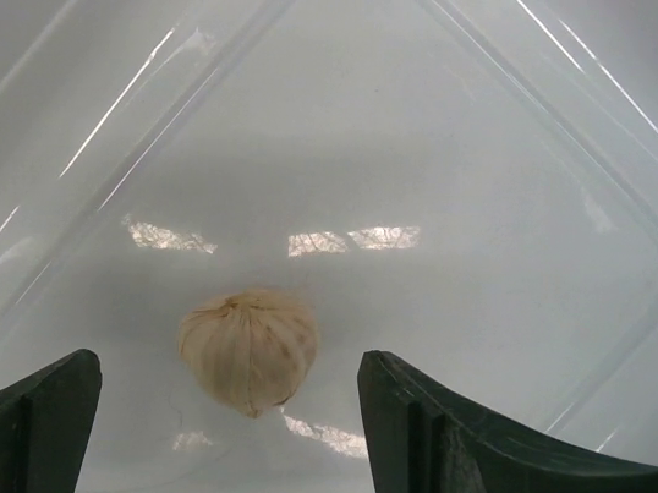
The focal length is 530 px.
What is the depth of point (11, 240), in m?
0.20
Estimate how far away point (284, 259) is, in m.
0.20
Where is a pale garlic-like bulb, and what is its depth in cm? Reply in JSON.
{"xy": [247, 335], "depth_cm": 17.2}
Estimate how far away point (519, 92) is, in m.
0.20
